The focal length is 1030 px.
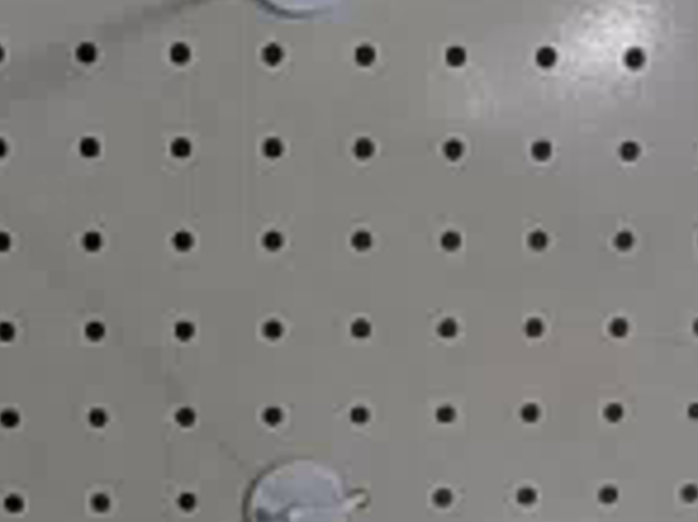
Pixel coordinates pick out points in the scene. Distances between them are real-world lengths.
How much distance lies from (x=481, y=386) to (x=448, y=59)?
0.11m

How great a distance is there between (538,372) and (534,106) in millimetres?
87

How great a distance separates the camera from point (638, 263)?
350 millimetres

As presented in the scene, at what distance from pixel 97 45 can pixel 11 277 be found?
7.8cm

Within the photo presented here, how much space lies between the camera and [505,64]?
1.112 feet

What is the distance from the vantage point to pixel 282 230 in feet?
1.10

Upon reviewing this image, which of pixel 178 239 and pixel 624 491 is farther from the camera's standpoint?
pixel 624 491

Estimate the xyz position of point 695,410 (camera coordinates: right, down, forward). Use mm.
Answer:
(118, 52, 357)

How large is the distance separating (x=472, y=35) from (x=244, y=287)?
0.351 feet

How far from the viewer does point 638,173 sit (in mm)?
347

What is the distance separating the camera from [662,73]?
0.34m

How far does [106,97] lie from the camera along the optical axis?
0.33 meters

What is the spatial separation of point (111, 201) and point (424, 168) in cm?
10.0

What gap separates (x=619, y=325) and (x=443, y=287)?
6.1cm

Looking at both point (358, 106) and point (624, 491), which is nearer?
point (358, 106)

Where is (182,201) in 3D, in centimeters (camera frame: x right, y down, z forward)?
(-5.3, -1.8, 33.0)

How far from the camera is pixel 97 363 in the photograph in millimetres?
330

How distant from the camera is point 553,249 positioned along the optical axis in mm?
346

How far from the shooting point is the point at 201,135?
1.079ft

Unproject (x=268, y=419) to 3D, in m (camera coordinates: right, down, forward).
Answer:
(-0.027, 0.054, 0.340)

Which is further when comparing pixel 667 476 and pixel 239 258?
pixel 667 476
